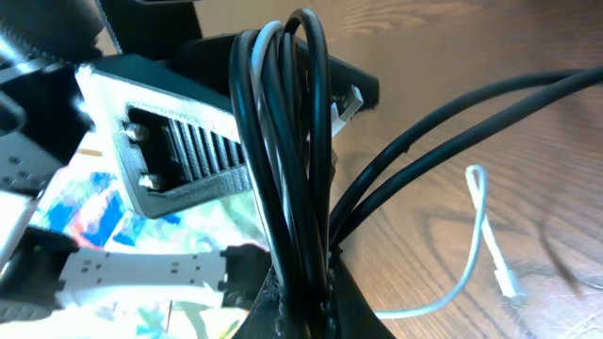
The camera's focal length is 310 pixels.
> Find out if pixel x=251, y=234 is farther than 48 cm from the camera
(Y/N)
Y
